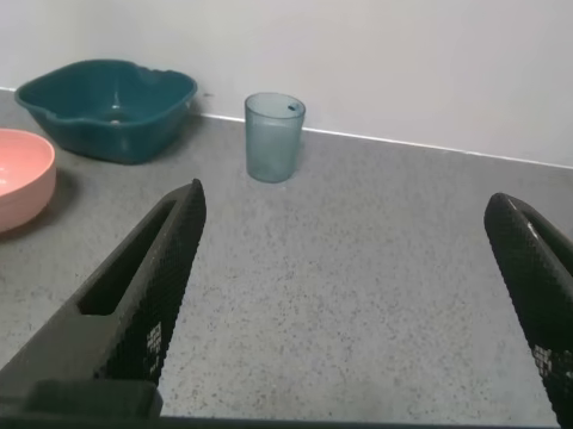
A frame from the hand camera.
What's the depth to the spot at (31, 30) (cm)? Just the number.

65.9

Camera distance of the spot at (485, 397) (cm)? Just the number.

34.1

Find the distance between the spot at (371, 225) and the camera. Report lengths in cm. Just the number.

52.5

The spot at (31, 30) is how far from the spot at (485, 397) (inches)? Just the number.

32.4

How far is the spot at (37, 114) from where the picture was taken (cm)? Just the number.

51.7

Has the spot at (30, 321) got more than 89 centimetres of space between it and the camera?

No

